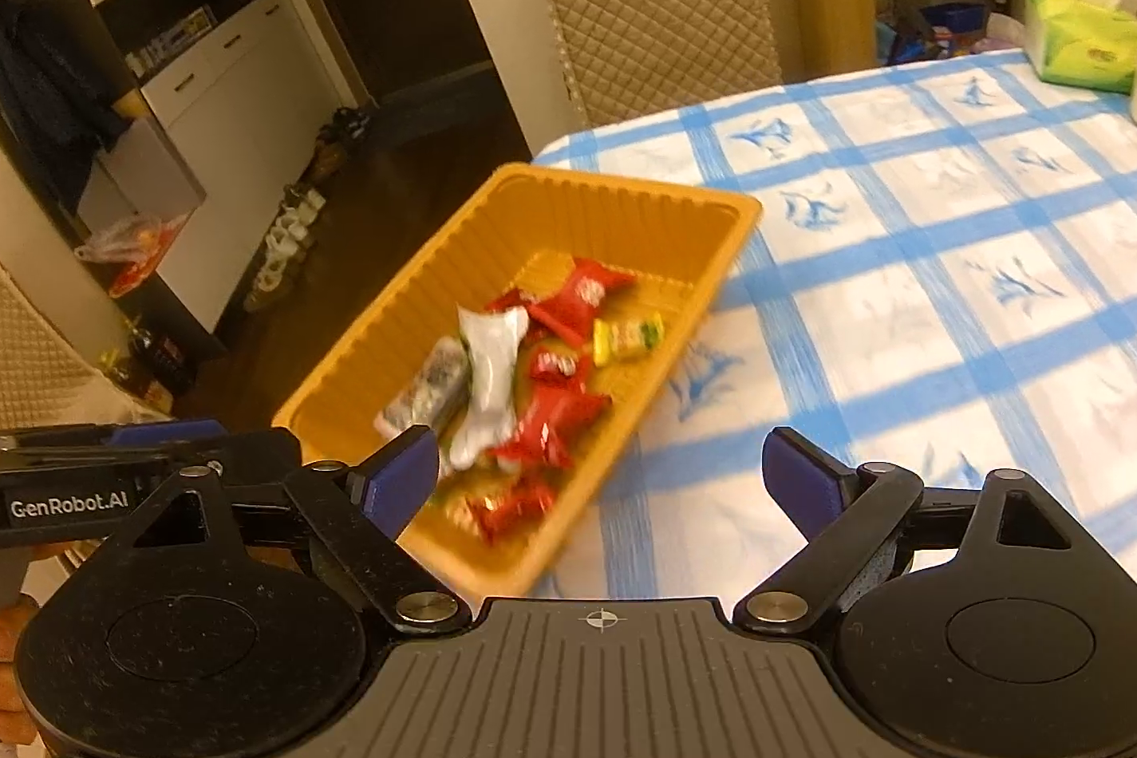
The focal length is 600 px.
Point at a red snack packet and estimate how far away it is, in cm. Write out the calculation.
Location: (569, 313)
Endpoints: (552, 331), (601, 264)
Apparent span = √((601 − 552)² + (331 − 264)²) = 83 px
True span ≈ 5.7 cm
Distance from the camera = focal length × true span ÷ apparent span = 600 × 5.7 ÷ 83 = 41.2 cm
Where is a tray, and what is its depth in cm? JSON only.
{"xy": [520, 231], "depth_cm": 46.6}
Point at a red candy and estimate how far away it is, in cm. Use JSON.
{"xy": [555, 415], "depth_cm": 32.6}
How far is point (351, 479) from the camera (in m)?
0.093
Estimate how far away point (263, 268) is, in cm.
200.1
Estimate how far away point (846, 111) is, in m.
0.514
